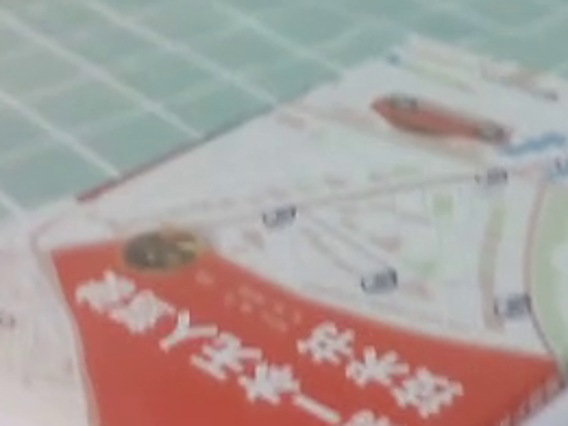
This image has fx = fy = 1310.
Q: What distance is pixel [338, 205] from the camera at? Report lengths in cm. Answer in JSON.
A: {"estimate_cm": 43.7}
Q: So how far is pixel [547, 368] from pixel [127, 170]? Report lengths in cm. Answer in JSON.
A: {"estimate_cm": 22.5}
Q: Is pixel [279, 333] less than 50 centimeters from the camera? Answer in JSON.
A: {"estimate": true}
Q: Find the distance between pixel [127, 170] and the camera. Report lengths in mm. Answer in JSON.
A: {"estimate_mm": 519}
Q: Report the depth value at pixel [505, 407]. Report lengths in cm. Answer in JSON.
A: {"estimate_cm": 33.2}
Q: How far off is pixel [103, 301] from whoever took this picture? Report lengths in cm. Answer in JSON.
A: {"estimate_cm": 39.7}
